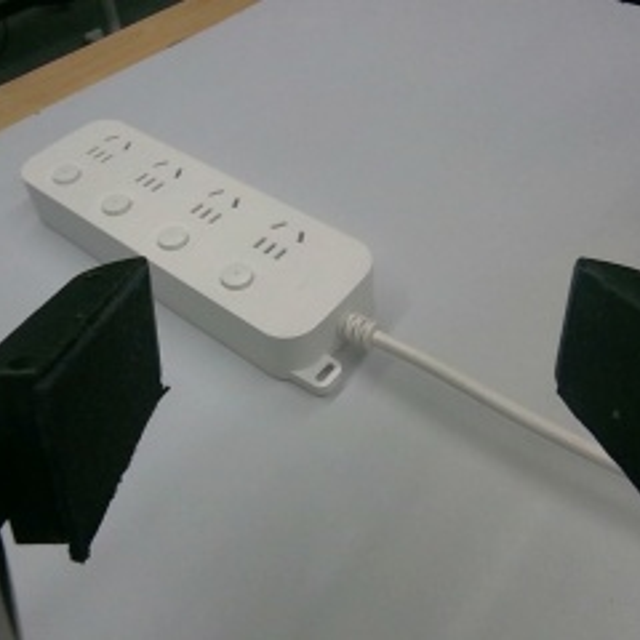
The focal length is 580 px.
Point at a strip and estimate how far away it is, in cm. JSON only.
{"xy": [201, 246], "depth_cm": 27.2}
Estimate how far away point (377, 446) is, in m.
0.237
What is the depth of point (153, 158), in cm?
31.5
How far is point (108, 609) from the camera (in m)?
0.202
